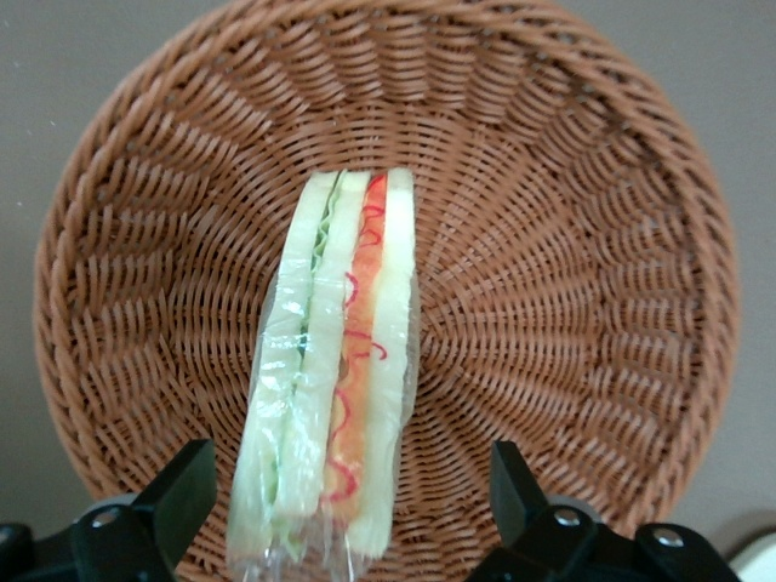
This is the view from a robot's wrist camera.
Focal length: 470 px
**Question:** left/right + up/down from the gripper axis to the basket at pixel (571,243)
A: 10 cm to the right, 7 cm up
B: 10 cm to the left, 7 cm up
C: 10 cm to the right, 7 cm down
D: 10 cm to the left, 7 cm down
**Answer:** A: 10 cm to the right, 7 cm up

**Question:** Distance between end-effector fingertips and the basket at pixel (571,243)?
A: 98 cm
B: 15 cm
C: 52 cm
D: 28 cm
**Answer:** B: 15 cm

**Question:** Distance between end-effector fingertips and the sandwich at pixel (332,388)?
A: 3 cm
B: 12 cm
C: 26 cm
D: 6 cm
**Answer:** A: 3 cm

